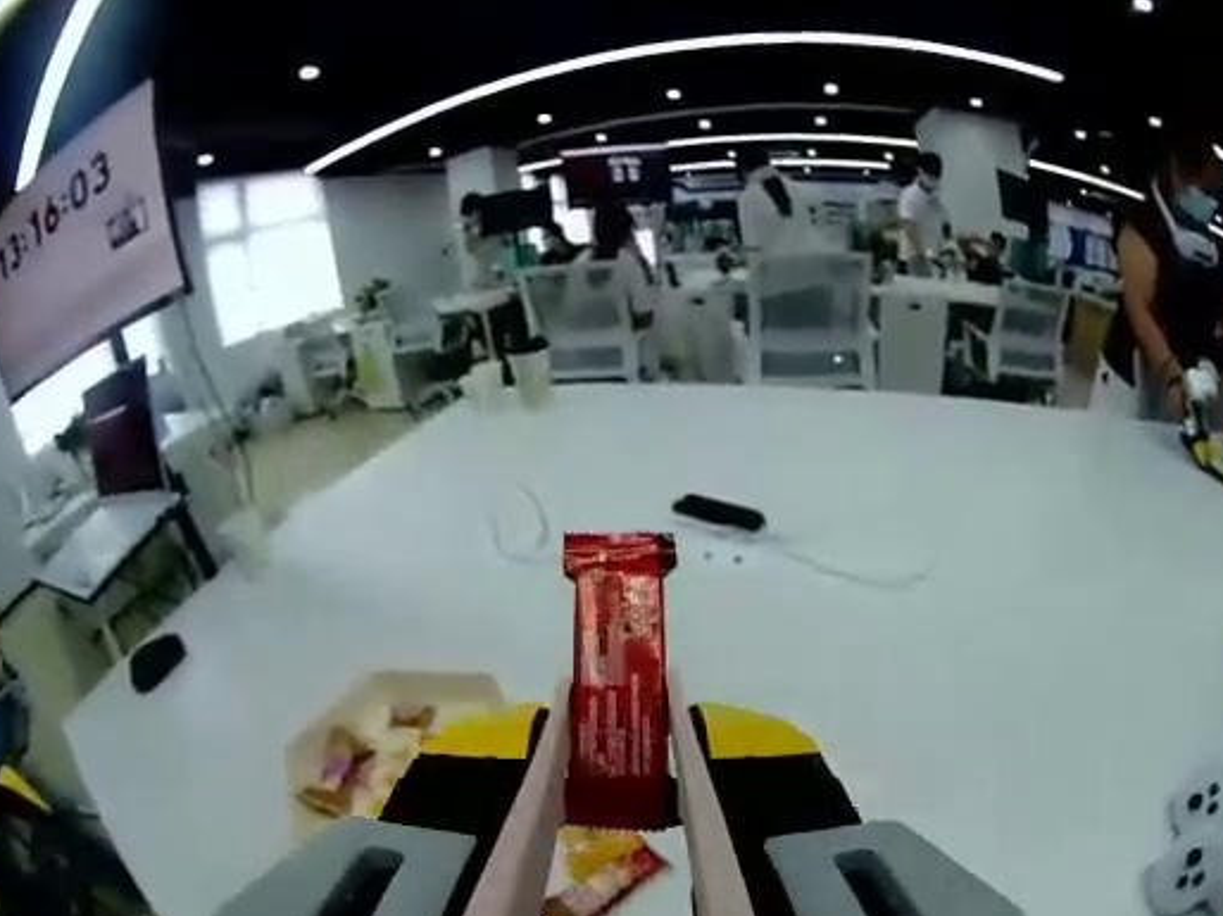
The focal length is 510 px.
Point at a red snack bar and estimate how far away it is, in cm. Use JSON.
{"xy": [619, 703], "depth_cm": 12.2}
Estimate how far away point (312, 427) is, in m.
3.839
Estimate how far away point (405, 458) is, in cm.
89.3
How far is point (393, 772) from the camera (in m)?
0.314
